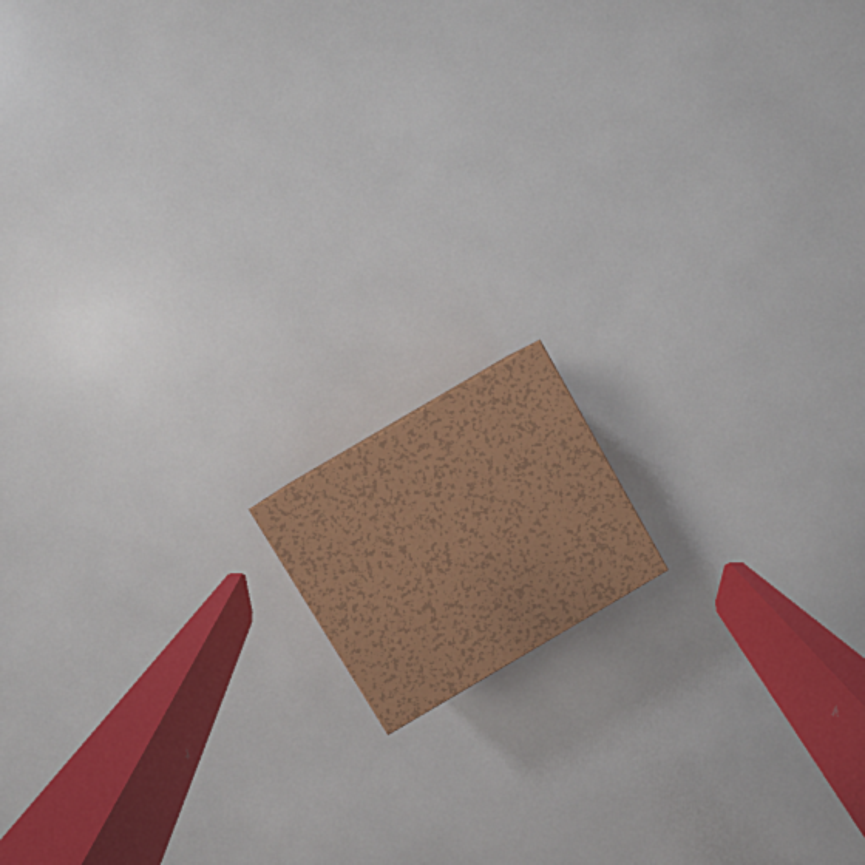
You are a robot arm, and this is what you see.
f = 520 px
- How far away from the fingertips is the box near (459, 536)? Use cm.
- Measured at the fingertips, my distance to the box near (459, 536) is 7.1 cm.
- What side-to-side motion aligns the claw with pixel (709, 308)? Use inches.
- The lateral shift required before the jaws line up with pixel (709, 308) is 4.5 in right.
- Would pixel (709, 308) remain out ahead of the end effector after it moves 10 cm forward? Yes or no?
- yes
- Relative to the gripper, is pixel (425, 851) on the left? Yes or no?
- yes
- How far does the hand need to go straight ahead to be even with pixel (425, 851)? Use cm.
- Along the gripper's pointing direction, pixel (425, 851) lies ahead of the fingertips by 6.0 cm.
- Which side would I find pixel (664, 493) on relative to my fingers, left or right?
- Compared with the jaws, pixel (664, 493) is off to the right.
